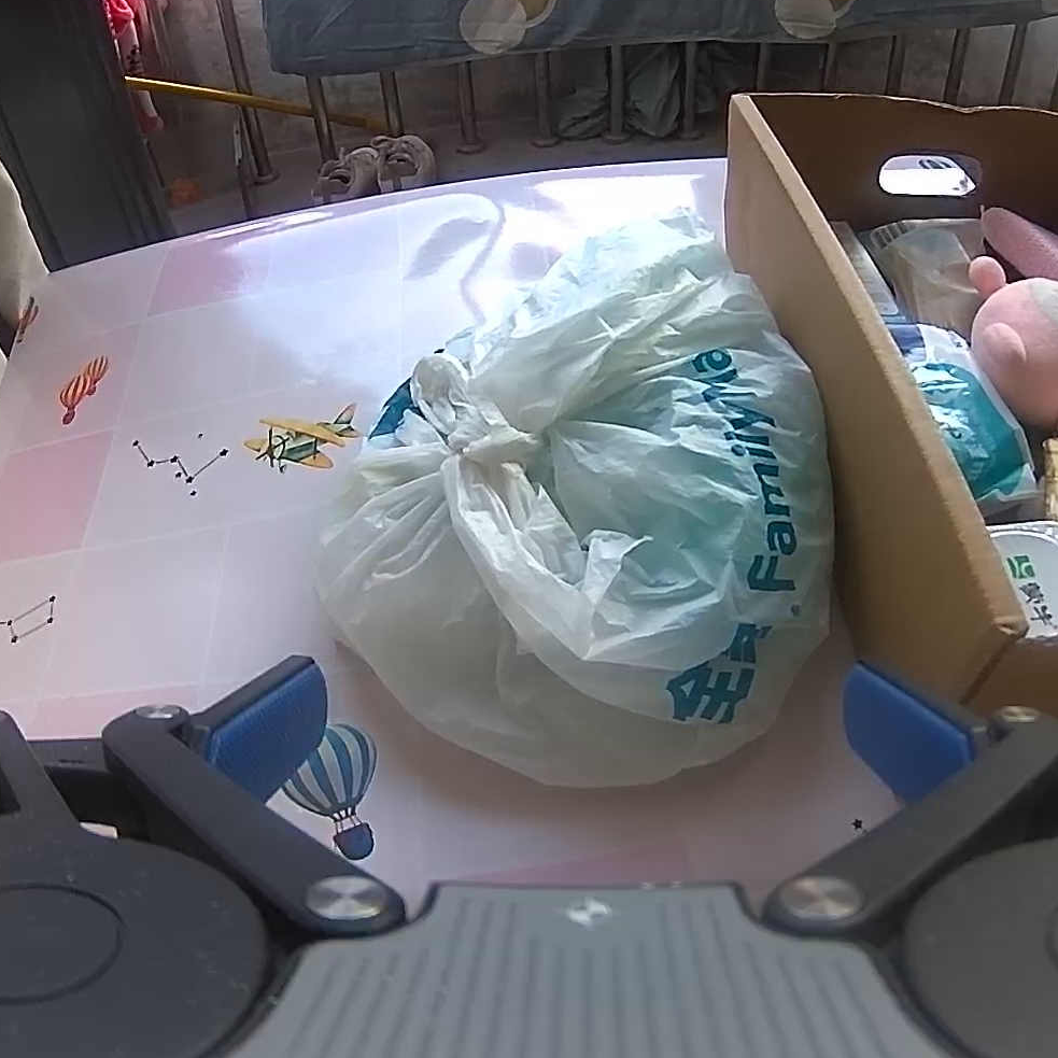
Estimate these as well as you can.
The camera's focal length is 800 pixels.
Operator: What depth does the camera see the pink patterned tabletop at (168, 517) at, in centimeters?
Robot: 40.4
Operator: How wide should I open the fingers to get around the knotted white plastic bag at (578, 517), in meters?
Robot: 0.211
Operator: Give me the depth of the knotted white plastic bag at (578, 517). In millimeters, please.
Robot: 293
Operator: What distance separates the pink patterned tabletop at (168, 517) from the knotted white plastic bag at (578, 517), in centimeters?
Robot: 25.6
